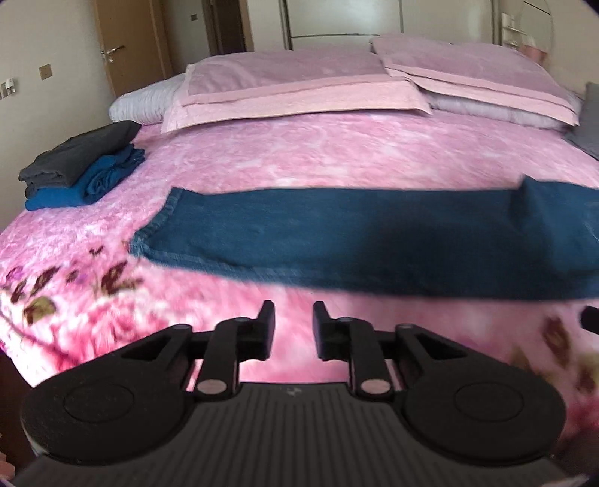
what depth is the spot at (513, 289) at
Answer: Approximately 210 mm.
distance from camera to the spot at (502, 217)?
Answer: Approximately 282 mm.
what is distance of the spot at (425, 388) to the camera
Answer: 56 mm, roughly.
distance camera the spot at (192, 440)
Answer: About 42 mm.
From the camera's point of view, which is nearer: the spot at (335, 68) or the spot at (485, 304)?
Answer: That's the spot at (485, 304).
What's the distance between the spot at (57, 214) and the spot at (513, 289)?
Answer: Roughly 704 mm in a straight line.
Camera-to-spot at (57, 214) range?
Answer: It's about 398 mm away.
